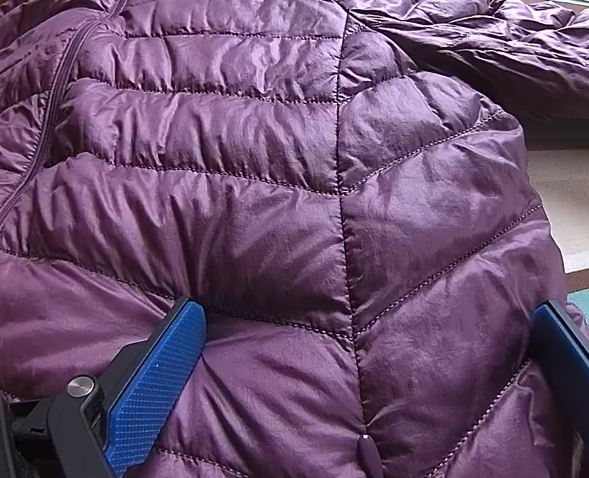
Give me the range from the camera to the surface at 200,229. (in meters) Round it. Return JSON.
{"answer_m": 0.12}
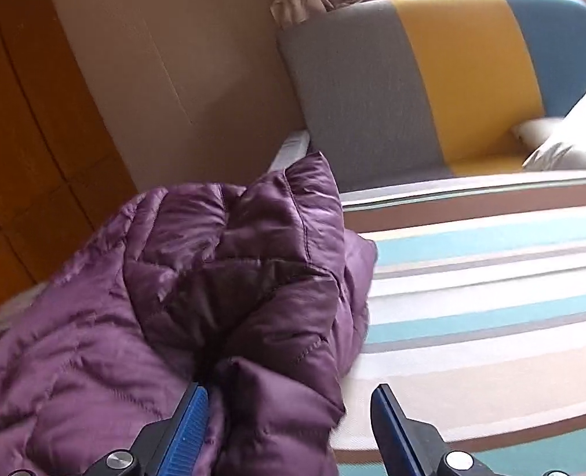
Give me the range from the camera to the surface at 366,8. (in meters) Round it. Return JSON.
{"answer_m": 0.79}
